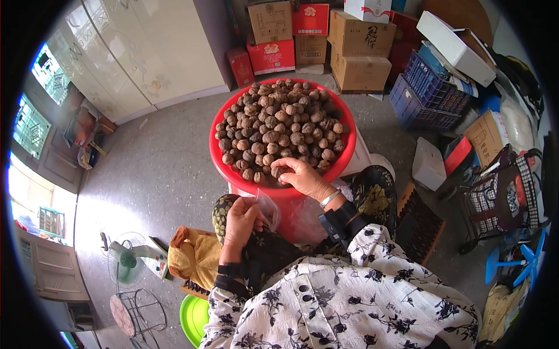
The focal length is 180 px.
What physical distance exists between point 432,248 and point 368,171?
1.580 ft

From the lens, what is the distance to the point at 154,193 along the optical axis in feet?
3.589

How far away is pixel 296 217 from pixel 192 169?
853 millimetres

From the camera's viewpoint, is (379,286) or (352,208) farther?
(352,208)

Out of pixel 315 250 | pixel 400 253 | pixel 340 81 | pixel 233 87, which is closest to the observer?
pixel 400 253

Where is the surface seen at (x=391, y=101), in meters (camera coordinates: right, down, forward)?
(0.866, -0.615, 1.160)

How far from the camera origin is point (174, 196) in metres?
1.049

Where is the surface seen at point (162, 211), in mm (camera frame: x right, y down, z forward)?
(-840, 237, 1021)

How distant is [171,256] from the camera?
0.514m

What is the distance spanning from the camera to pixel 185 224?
97.0cm

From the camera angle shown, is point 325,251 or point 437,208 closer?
point 325,251

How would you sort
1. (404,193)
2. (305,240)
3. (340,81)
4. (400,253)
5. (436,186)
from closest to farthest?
(400,253)
(305,240)
(404,193)
(436,186)
(340,81)

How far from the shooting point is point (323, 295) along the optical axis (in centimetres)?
24.3

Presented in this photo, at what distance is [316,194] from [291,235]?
212 millimetres

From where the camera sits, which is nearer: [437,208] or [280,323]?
[280,323]

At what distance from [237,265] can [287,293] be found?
0.140m

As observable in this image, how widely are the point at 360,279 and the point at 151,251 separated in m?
1.231

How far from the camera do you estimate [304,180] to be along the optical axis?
15.78 inches

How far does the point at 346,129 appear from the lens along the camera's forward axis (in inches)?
21.21

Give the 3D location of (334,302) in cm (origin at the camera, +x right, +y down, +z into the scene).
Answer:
(7.9, 19.7, 22.3)

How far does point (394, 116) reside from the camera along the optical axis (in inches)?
44.40

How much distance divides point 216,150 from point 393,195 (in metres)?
0.563

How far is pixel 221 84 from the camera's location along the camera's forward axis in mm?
1214
